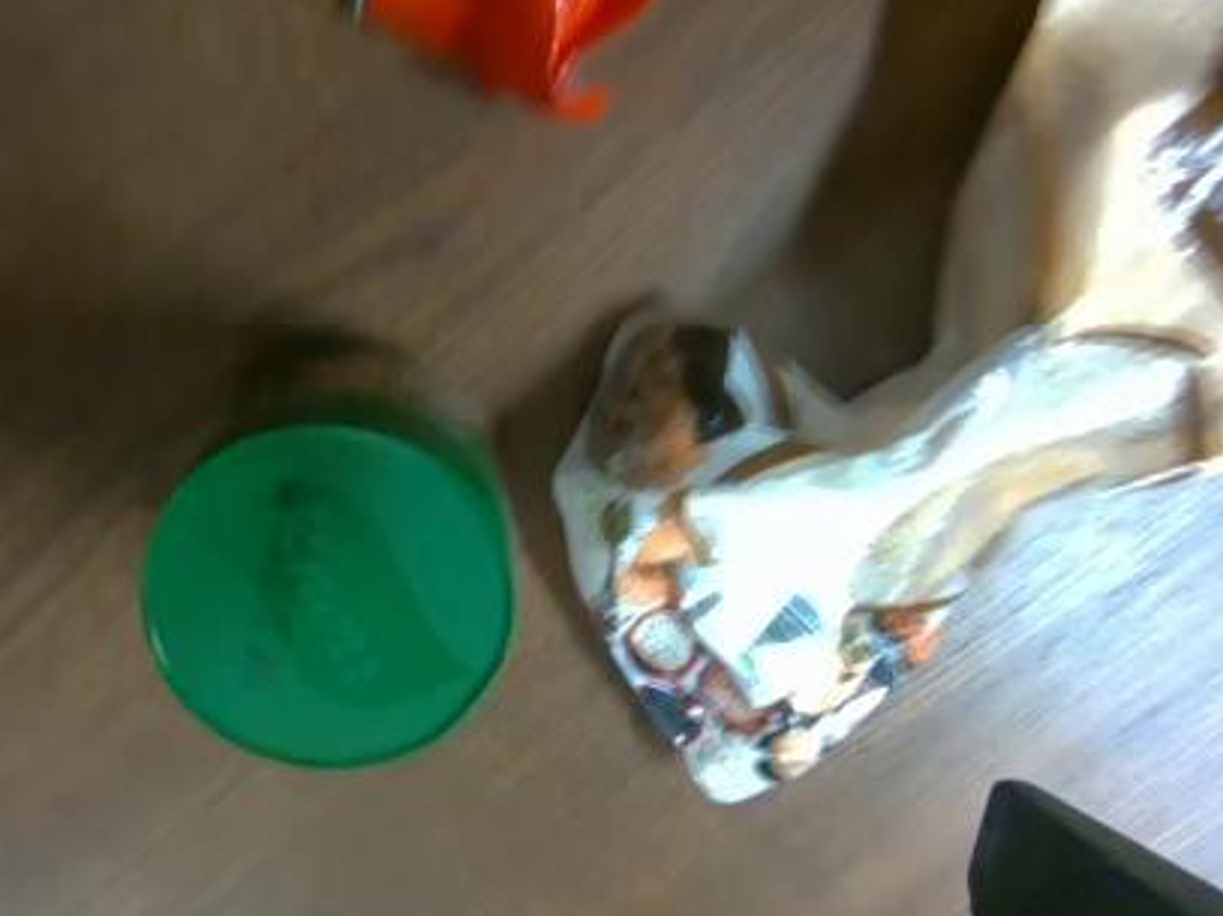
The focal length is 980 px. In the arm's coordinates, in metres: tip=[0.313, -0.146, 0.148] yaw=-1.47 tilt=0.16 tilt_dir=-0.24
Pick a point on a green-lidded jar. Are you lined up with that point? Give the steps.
Green-lidded jar: at (326, 569)
Spot straight below the gripper: (453, 558)
Offset right in the picture ≈ -0.022 m
Offset up in the picture ≈ -0.002 m
Picture right, in the arm's axes = (cos(yaw), sin(yaw)) = (cos(-1.47), sin(-1.47)) = (0.101, -0.995)
Picture up, in the arm's axes = (-sin(yaw), cos(yaw)) = (0.995, 0.101)
Move = offset right × picture right + offset up × picture up = -0.022 × (0.101, -0.995) + (-0.002) × (0.995, 0.101) = (-0.004, 0.022) m
Goal = tip + move = (0.313, -0.146) + (-0.004, 0.022) = (0.309, -0.124) m
Distance to move = √((-0.004)² + 0.022²) = 0.022 m
Lined up (within 0.02 m)? 0.022 ≥ 0.02, so no
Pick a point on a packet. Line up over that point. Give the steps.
Packet: at (788, 515)
Spot straight below the gripper: (453, 558)
Offset right in the picture ≈ 0.075 m
Offset up in the picture ≈ -0.008 m (measured parallel to the ground, though from here the point appears above the landing spot)
Picture right, in the arm's axes = (cos(yaw), sin(yaw)) = (cos(-1.47), sin(-1.47)) = (0.101, -0.995)
Picture up, in the arm's axes = (-sin(yaw), cos(yaw)) = (0.995, 0.101)
Move = offset right × picture right + offset up × picture up = 0.075 × (0.101, -0.995) + (-0.008) × (0.995, 0.101) = (0.000, -0.075) m
Goal = tip + move = (0.313, -0.146) + (0.000, -0.075) = (0.313, -0.221) m
Distance to move = √(0.000² + (-0.075)²) = 0.075 m
Lined up to begin with (within 0.02 m)? 0.075 ≥ 0.02, so no
